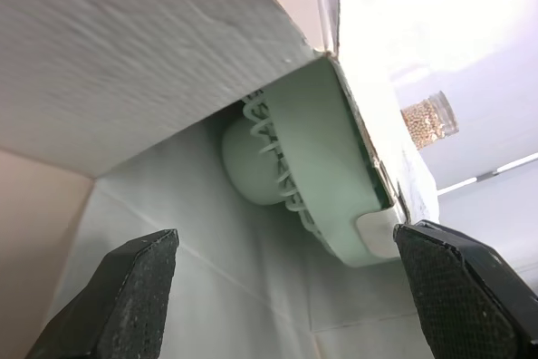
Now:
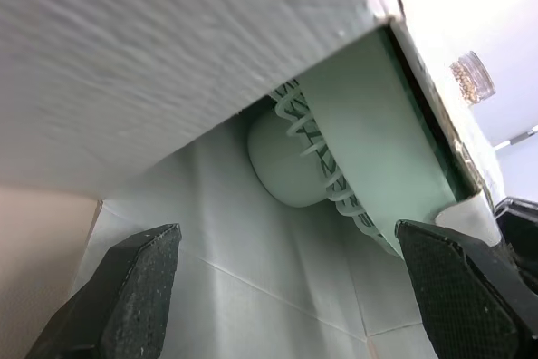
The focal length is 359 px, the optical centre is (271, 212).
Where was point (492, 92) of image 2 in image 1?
[455, 130]
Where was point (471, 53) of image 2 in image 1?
[440, 93]
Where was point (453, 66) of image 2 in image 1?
[423, 102]
